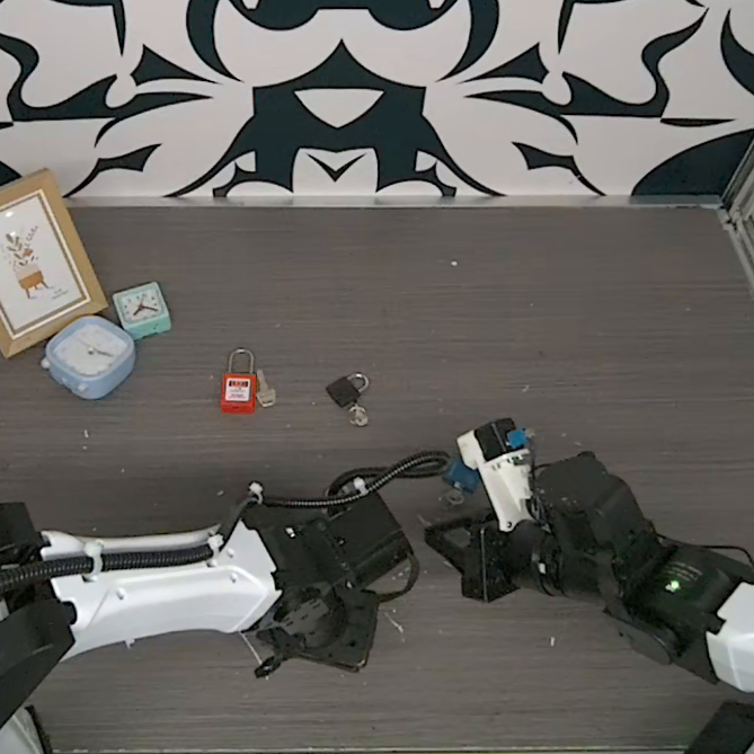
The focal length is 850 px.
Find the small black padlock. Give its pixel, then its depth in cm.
(345, 390), 103.4 cm
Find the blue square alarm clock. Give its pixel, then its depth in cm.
(91, 357), 102.5 cm
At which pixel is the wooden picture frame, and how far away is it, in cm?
(27, 267), 105.0 cm
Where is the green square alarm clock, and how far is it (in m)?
(143, 310), 1.091 m
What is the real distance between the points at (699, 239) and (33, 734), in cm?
108.2
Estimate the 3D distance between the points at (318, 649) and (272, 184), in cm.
70.4
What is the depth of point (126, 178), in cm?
124.8
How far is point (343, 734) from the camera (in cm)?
80.3
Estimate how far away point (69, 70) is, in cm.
112.0
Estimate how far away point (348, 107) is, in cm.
117.0
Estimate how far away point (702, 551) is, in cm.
62.9
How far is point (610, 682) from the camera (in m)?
0.829
